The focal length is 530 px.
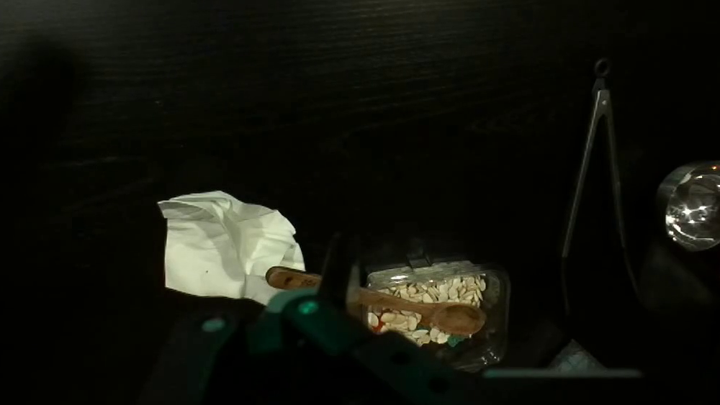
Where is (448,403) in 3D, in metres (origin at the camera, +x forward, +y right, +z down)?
(0.080, 0.014, 0.031)

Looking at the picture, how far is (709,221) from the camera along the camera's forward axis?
2.133 feet

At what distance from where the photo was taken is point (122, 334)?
61.5 centimetres

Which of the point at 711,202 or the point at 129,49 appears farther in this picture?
the point at 711,202

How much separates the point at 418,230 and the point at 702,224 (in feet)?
1.21

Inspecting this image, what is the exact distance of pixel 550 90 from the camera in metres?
0.62

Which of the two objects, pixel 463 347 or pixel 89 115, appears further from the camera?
pixel 463 347

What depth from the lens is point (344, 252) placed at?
14.5 cm

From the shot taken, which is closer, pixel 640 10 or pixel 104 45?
pixel 104 45

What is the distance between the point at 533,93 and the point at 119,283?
0.52 m

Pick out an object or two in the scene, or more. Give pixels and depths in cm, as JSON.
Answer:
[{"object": "jutting spoon", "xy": [399, 303], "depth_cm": 62.0}, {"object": "tub", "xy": [499, 301], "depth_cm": 64.7}]

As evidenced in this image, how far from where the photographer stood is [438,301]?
630 mm

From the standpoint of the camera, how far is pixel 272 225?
1.941 ft

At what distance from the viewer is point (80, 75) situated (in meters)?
0.53

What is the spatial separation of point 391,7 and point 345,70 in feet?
0.27

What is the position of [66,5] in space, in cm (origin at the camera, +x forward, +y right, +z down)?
(50.8, -26.9, -18.2)

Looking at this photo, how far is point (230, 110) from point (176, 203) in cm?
11.0

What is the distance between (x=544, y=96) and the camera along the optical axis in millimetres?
618
